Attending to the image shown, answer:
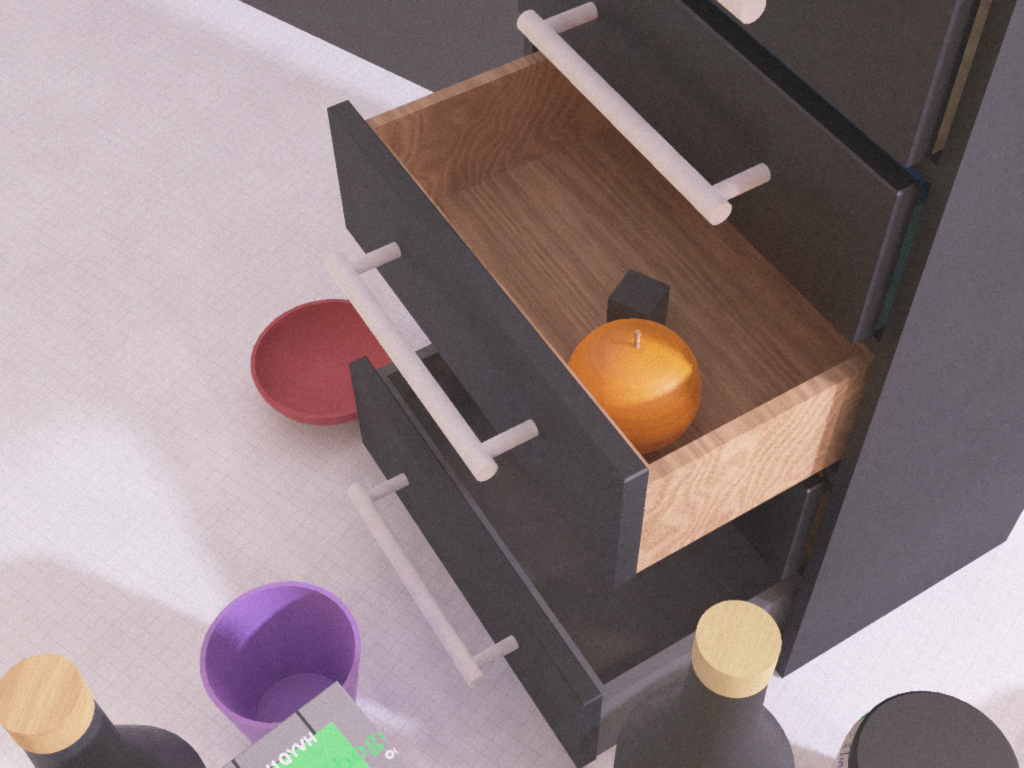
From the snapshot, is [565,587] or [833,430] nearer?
[833,430]

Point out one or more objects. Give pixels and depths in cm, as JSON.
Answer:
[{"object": "bowl", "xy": [314, 361], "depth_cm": 92.4}]

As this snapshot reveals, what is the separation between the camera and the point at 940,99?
44.2 cm

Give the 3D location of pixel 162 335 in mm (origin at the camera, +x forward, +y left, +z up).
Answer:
(946, 253, 35)

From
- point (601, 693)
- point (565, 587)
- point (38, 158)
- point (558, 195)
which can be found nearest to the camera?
point (601, 693)

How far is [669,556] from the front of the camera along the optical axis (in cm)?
81.5

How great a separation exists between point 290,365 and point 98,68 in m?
0.393

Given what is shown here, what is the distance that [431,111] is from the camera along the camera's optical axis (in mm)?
681

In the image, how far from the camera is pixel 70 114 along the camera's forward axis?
1.096 metres

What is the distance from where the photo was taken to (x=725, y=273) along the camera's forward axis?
2.283 feet

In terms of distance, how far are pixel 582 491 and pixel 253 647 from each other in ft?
0.897

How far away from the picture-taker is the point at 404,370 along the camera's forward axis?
1.972ft

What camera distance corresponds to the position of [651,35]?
22.58 inches

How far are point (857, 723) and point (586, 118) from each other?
360 millimetres

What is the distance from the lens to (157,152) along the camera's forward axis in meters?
1.066

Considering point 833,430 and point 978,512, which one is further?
point 978,512

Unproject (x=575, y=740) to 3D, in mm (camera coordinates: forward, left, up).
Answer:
(710, -34, -193)

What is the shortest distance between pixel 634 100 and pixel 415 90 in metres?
0.530
